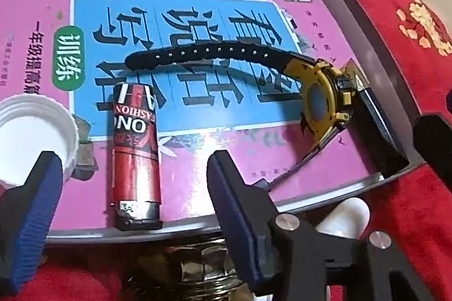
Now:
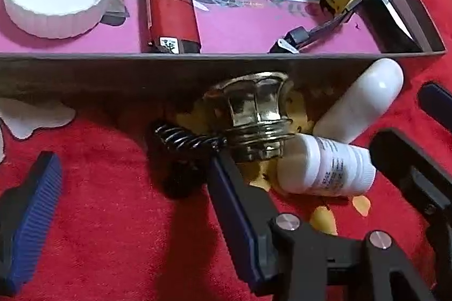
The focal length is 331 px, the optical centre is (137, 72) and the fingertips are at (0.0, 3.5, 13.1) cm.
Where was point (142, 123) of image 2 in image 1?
[108, 267]
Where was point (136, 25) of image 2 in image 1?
[104, 180]
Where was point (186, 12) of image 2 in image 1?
[149, 169]
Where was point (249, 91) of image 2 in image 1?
[195, 257]
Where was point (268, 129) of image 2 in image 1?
[217, 284]
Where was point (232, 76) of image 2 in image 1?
[182, 242]
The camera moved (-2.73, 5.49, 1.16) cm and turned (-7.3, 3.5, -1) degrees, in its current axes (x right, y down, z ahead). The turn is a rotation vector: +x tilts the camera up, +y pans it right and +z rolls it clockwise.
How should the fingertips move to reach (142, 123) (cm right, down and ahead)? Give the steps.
Same point in image 1: (108, 267)
Lens distortion: too large to triangulate
Depth ≈ 13.9 cm
Right of the camera = (x − centre x) × depth ÷ focal length = (142 − 137) × 13.9 ÷ 331 = 0.2 cm
Down from the camera = (y − centre y) × depth ÷ focal length = (123 − 72) × 13.9 ÷ 331 = 2.1 cm
Offset = (right, down, depth) − fingertips = (0.2, 2.1, 13.9) − (0.0, 3.5, 13.1) = (0.2, -1.4, 0.8) cm
Would the fingertips close on that exact spot? maybe
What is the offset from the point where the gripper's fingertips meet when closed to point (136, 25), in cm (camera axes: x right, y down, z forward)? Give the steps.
Same point in image 1: (104, 180)
Lens distortion: small
With the camera's turn undone = (104, 180) rotated by (7.3, -3.5, 1) degrees = (83, 135)
Parallax in y = 135 − 25 = 110 px
Pixels from centre = 135 − 72 = 63 px
Depth = (focal length × move down − pixels from centre × move ahead) ÷ parallax = (331 × 5.49 − 63 × 1.16) ÷ 110 = (1817.19 − 73.08) ÷ 110 = 1744.11 ÷ 110 = 15.9 cm
Right of the camera = (x − centre x) × depth ÷ focal length = (136 − 137) × 15.9 ÷ 331 = 0.0 cm
Down from the camera = (y − centre y) × depth ÷ focal length = (25 − 72) × 15.9 ÷ 331 = -2.3 cm
Offset = (right, down, depth) − fingertips = (0.0, -2.3, 15.9) − (0.0, 3.5, 13.1) = (0.0, -5.8, 2.8) cm
Would the fingertips close on that exact spot? no
